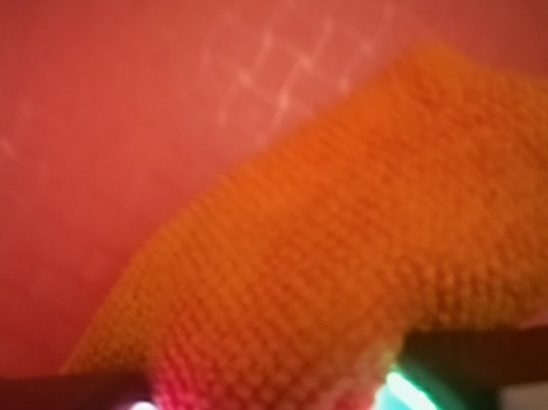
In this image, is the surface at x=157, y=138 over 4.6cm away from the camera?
Yes
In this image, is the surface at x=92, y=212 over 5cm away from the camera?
Yes
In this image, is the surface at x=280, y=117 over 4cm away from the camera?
Yes
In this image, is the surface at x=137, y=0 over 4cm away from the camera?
Yes
